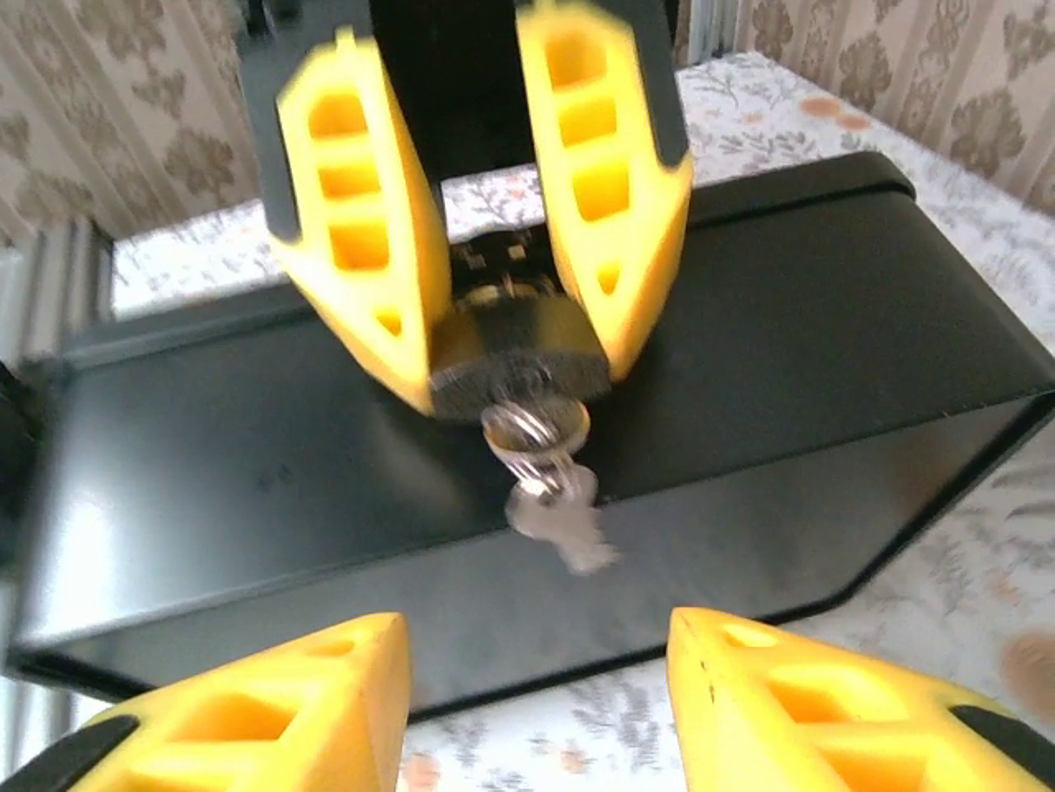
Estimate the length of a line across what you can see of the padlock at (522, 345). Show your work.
True size ≈ 2.9 cm
Endpoints: (431, 363), (593, 332)
Apparent size = √((593 − 431)² + (363 − 332)²) = 165 px
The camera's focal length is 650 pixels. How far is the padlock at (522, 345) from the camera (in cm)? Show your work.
Depth = focal length × true size ÷ apparent size = 650 × 2.9 ÷ 165 = 11.4 cm
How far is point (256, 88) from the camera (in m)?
0.113
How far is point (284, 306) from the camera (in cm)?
17.5
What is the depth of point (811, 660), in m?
0.073
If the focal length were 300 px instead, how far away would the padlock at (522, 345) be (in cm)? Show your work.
Depth = focal length × true size ÷ apparent size = 300 × 2.9 ÷ 165 = 5.3 cm
